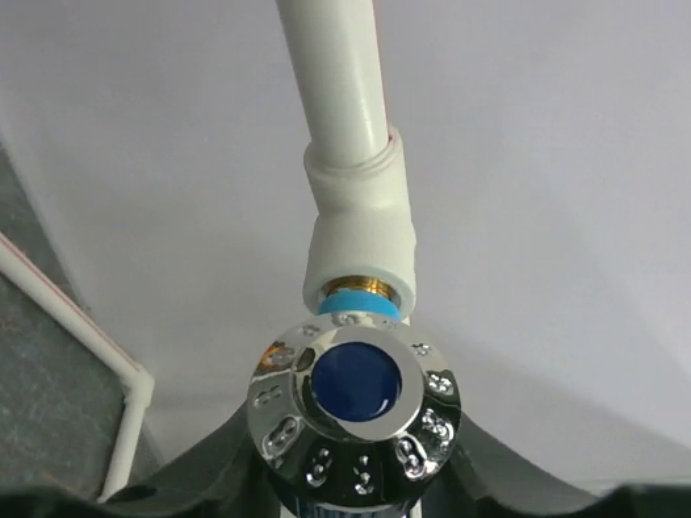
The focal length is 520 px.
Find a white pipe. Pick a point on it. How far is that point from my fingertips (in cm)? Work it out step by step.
Where the fingertips would meet: pixel (352, 389), depth ≈ 14.9 cm
White pipe: pixel (330, 33), depth ≈ 12.4 cm
Forward = object depth - fingertip depth = 12.4 - 14.9 = -2.5 cm
Right of the fingertips ≈ -0.5 cm
Down from the fingertips ≈ -9.0 cm
Straight-line distance = √(forward² + right² + down²) = √((-2.5)² + (-0.5)² + (-9.0)²) = 9.4 cm
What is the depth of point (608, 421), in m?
0.742
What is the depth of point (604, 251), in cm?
58.6
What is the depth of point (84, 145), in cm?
53.8
